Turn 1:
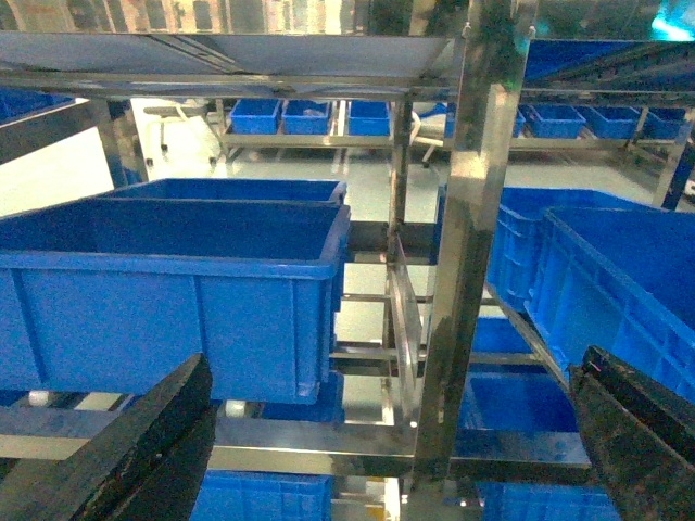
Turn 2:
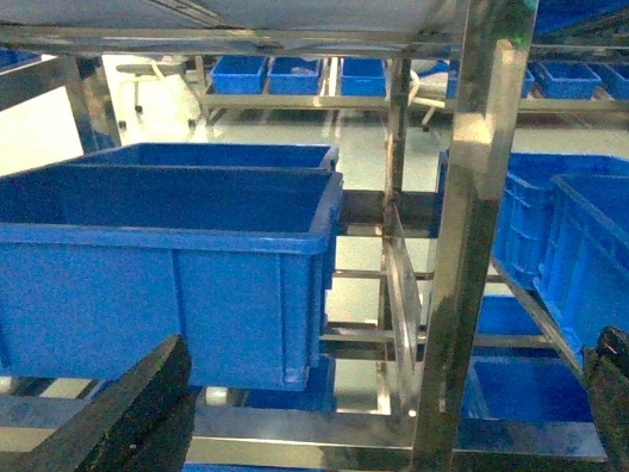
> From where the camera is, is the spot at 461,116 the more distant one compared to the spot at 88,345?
no
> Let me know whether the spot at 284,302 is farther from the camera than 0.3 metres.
yes
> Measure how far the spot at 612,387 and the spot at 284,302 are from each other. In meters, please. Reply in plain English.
A string stretched from the spot at 612,387 to the spot at 284,302 would measure 0.382 metres.
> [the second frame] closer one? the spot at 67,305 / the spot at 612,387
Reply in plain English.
Of the spot at 67,305 and the spot at 612,387, nearest the camera position is the spot at 612,387.
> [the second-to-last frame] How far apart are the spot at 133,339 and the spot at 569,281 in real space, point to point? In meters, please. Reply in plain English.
Measured point to point, the spot at 133,339 and the spot at 569,281 are 0.518 metres apart.
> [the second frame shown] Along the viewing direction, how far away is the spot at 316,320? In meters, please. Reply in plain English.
From where the picture was taken, the spot at 316,320 is about 0.490 metres away.
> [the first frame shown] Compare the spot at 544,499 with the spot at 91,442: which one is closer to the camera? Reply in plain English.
From the camera's viewpoint, the closer of the spot at 544,499 and the spot at 91,442 is the spot at 91,442.
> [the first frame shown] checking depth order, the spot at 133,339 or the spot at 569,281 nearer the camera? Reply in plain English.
Of the spot at 133,339 and the spot at 569,281, the lower depth value goes to the spot at 133,339.
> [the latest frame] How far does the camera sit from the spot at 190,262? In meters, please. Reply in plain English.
The estimated depth of the spot at 190,262 from the camera is 0.452 metres.
